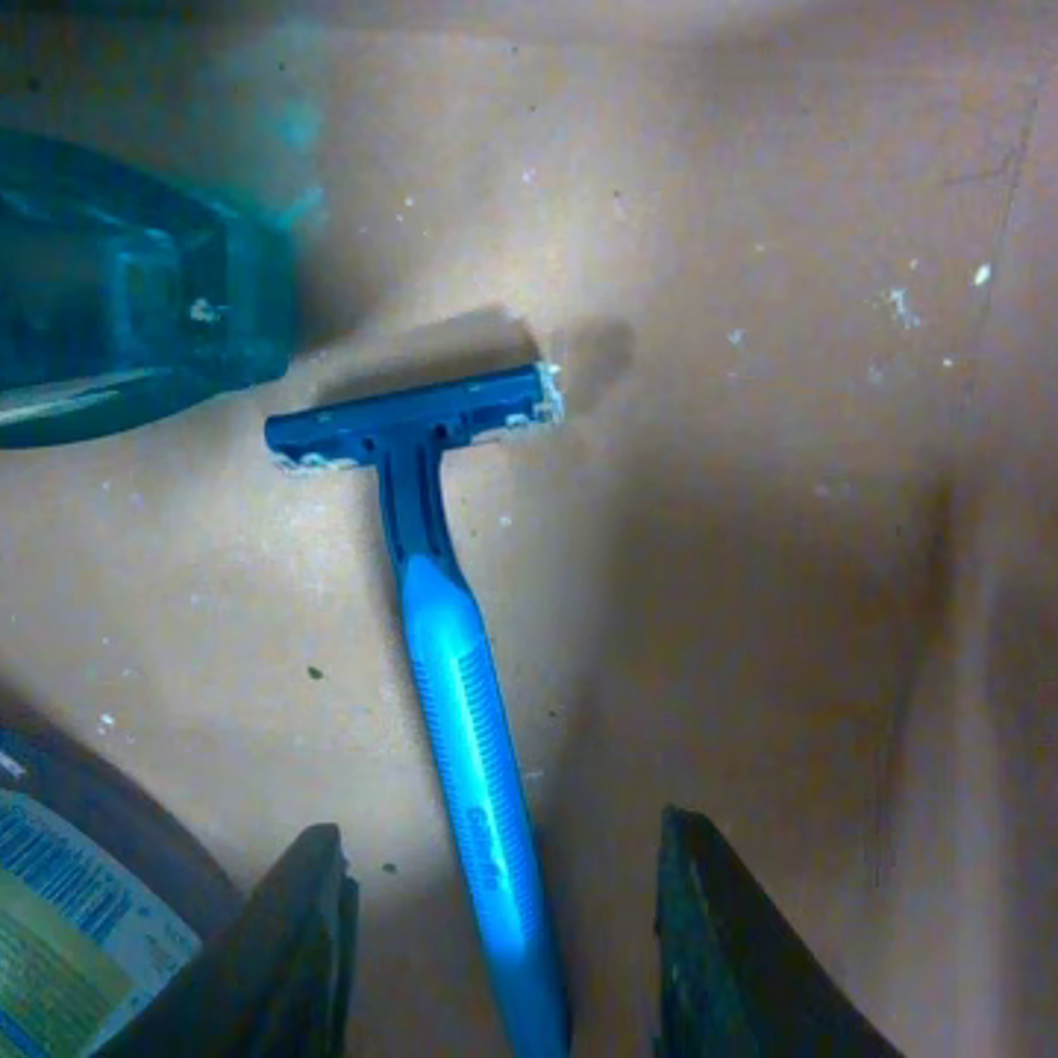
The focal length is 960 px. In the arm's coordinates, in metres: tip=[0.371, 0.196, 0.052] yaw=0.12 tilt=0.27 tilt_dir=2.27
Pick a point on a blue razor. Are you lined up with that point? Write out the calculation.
Blue razor: at (392, 430)
Going straight down, the gripper lands at: (514, 697)
Offset right in the picture ≈ -0.019 m
Offset up in the picture ≈ 0.038 m
Picture right, in the arm's axes = (cos(yaw), sin(yaw)) = (cos(0.12), sin(0.12)) = (0.993, 0.120)
Picture up, in the arm's axes = (-sin(yaw), cos(yaw)) = (-0.120, 0.993)
Move = offset right × picture right + offset up × picture up = -0.019 × (0.993, 0.120) + 0.038 × (-0.120, 0.993) = (-0.023, 0.035) m
Goal = tip + move = (0.371, 0.196) + (-0.023, 0.035) = (0.348, 0.231) m
Length of the move = √((-0.023)² + 0.035²) = 0.042 m
Lined up (within 0.02 m)? 0.042 ≥ 0.02, so no
